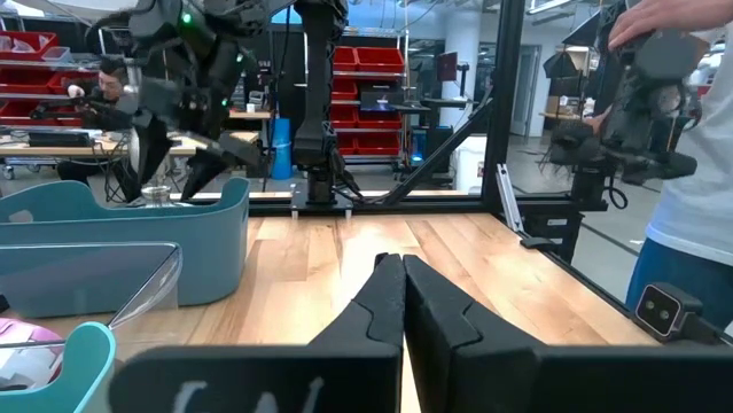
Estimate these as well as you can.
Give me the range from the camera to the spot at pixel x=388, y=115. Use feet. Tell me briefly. Looks like 15ft.
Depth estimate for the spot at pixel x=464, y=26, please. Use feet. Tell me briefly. About 14ft.
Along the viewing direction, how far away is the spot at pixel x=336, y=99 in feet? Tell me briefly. 15ft.
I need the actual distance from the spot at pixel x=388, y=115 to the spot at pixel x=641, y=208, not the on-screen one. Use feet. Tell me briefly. approx 9ft
